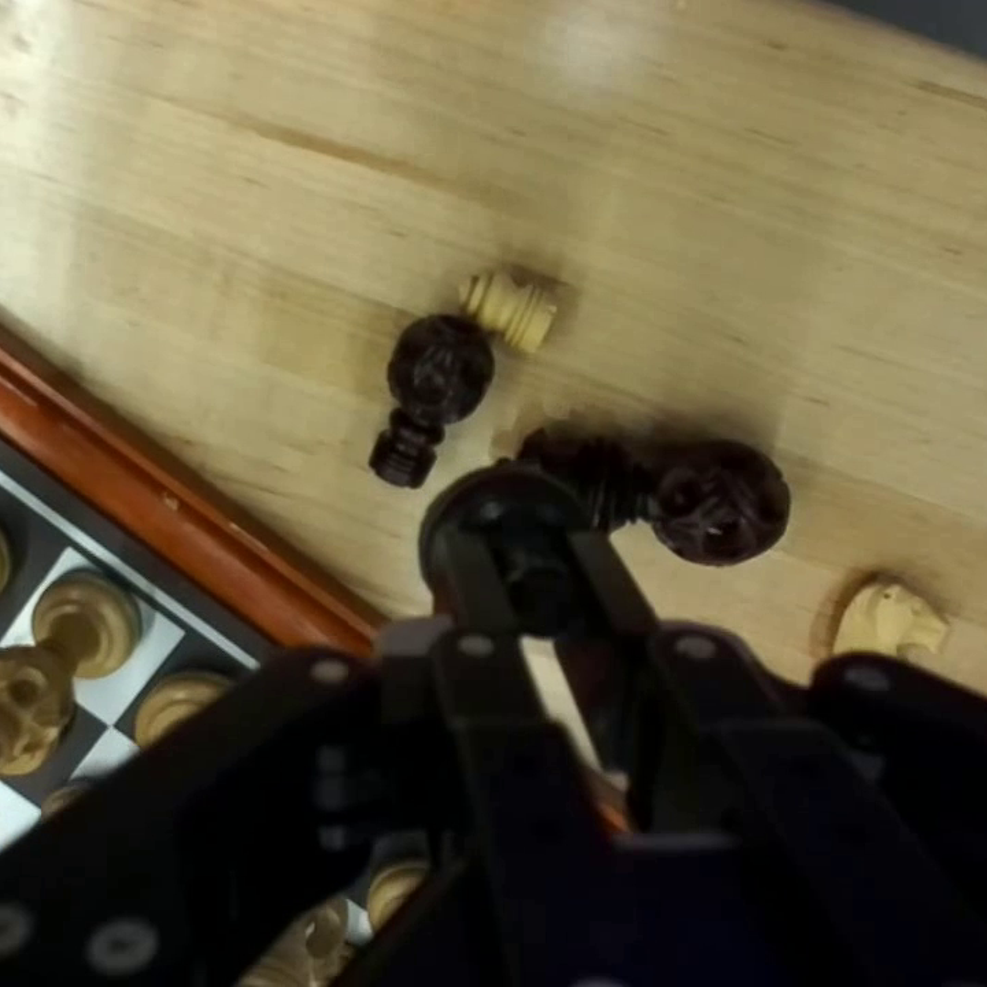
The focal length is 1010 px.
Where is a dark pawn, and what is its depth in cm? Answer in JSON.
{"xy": [442, 358], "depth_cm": 24.4}
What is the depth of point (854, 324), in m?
0.249
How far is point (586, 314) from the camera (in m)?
0.259
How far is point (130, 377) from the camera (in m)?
0.283
